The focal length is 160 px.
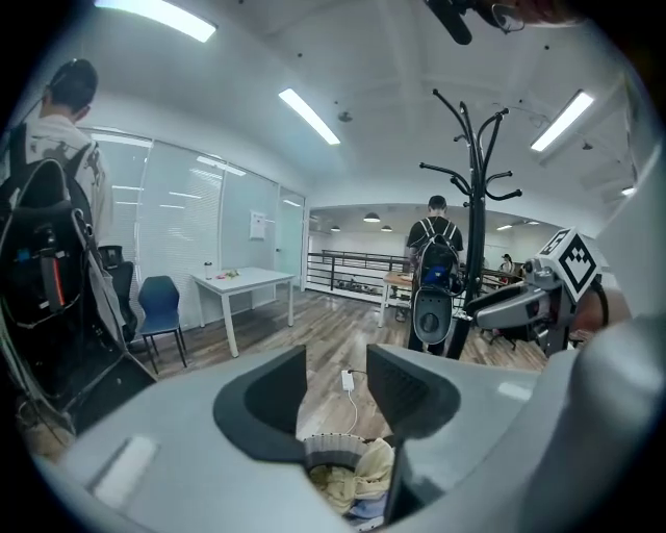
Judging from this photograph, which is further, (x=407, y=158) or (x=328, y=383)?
(x=407, y=158)

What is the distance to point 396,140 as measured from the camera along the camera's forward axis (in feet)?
8.096

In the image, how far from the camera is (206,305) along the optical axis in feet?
5.813

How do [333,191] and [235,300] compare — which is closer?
[235,300]

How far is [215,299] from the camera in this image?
1.896m

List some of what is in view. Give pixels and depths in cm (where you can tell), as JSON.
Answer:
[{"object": "basket", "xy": [332, 450]}, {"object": "coat stand", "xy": [475, 218], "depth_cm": 37.0}]

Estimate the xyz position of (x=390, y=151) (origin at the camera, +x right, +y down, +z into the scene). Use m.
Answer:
(1.139, -2.367, 2.621)

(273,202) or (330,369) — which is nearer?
(330,369)

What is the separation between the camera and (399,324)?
2.275 m

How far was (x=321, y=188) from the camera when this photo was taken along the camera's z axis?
3.412m

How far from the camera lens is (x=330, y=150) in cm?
272.1

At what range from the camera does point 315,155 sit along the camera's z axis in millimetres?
2881

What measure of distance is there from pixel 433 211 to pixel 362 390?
1.749 m

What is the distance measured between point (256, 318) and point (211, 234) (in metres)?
1.372

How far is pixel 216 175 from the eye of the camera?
164.9 cm

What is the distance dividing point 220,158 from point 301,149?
1.632 meters

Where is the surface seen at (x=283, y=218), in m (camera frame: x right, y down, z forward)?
(-1.088, -1.080, 3.171)

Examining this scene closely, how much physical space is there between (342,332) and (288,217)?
260.7cm
